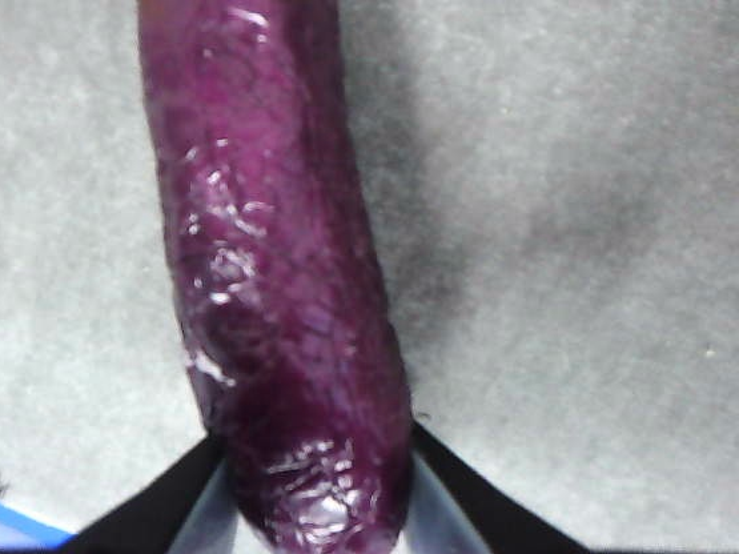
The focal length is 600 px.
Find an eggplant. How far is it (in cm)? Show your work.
Pixel: (296, 369)
Edges: (175, 297), (375, 260)
Span in the image = √((375 − 175)² + (297 − 260)²) = 203 px
True span ≈ 3.4 cm
Depth = focal length × true span ÷ span in the image = 600 × 3.4 ÷ 203 = 10.0 cm
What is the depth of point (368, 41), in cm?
11.8
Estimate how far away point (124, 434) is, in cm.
15.5
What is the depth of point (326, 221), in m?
0.094
